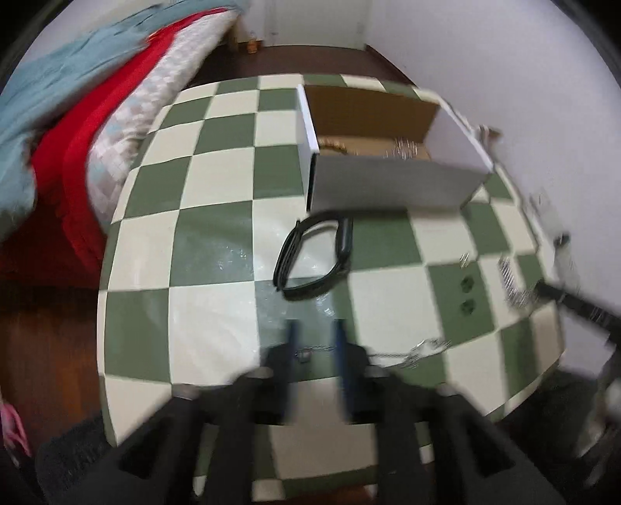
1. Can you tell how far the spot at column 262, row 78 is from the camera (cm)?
Estimated at 32 cm.
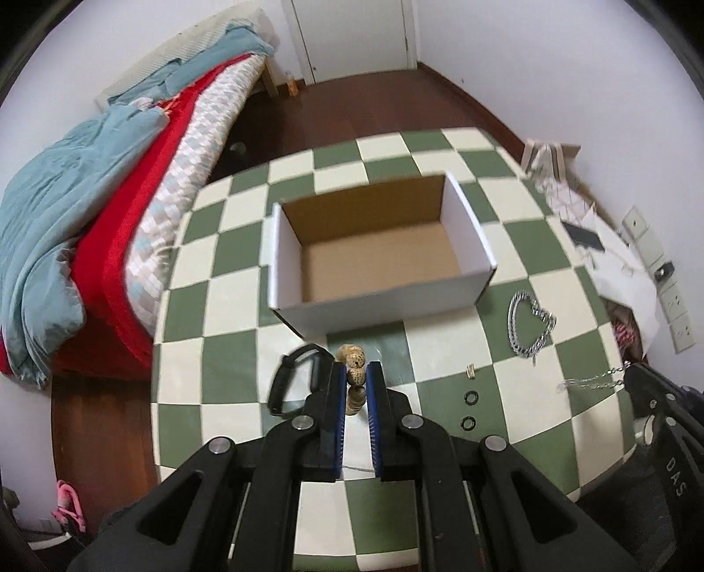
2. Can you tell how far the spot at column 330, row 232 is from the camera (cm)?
Estimated at 30 cm.
